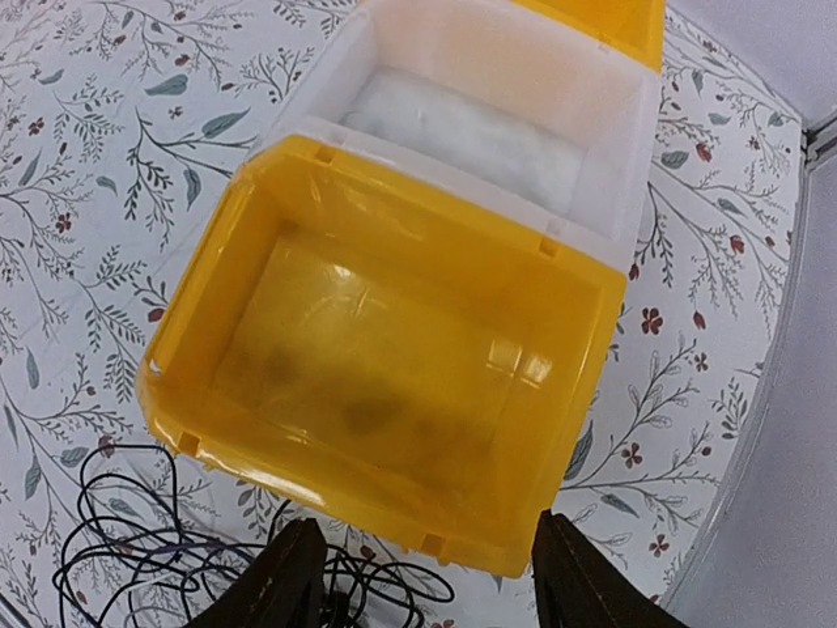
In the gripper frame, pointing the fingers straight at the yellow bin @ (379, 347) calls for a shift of 2.1 centimetres to the left and 2.3 centimetres down.
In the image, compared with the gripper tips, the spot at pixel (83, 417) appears higher.
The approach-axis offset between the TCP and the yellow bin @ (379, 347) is 13.0 centimetres.
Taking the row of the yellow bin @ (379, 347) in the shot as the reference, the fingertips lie below it.
